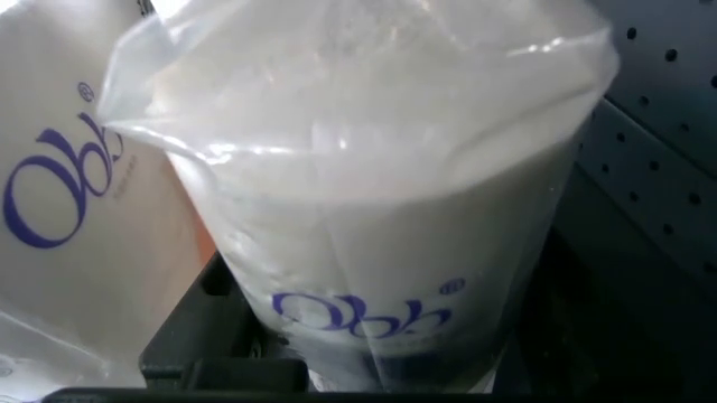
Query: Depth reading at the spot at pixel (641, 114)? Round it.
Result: ~8 inches
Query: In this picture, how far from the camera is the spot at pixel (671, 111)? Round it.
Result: ~8 inches
